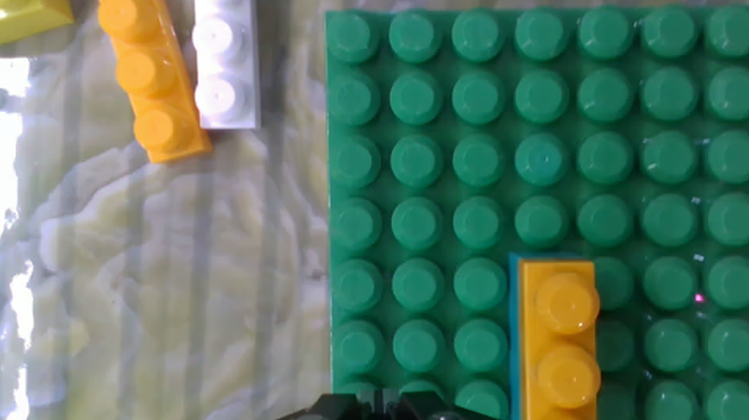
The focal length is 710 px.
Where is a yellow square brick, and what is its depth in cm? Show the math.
Pixel: (560, 304)
Opposite edges: (521, 349), (593, 348)
Apparent size = √((593 - 521)² + (349 - 348)²) = 72 px
Physical size ≈ 3.1 cm
Depth = focal length × physical size / apparent size = 710 × 3.1 / 72 = 30.6 cm
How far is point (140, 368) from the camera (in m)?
0.420
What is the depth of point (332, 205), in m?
0.365
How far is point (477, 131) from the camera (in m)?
0.360
